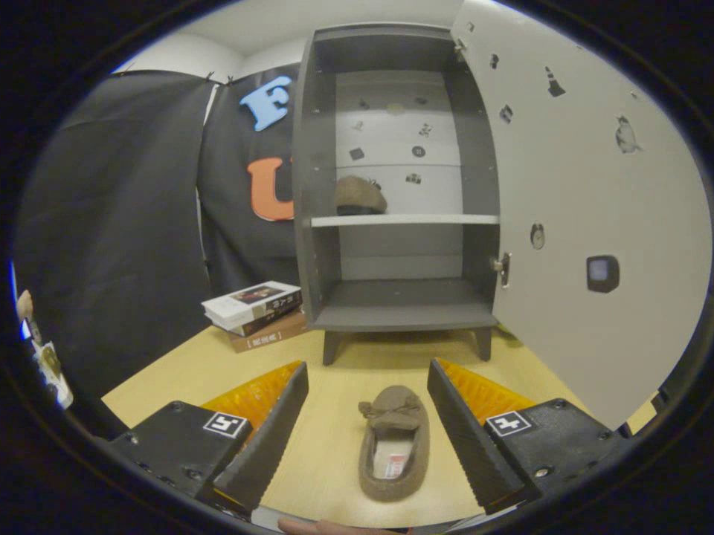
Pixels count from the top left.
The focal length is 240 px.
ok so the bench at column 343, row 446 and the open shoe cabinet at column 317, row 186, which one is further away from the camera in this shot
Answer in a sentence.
Of the bench at column 343, row 446 and the open shoe cabinet at column 317, row 186, the more distant from the viewpoint is the open shoe cabinet.
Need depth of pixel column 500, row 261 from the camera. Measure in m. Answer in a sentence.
In camera coordinates, pixel column 500, row 261 has a depth of 0.359 metres.
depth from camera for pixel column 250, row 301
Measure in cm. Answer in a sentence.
Relative to the camera, pixel column 250, row 301 sits at a depth of 54.8 centimetres.
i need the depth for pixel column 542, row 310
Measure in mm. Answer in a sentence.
The depth of pixel column 542, row 310 is 242 millimetres.
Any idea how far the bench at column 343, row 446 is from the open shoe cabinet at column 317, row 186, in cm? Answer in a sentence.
The Euclidean distance from the bench at column 343, row 446 to the open shoe cabinet at column 317, row 186 measures 50.7 centimetres.
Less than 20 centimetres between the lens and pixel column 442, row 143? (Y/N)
N
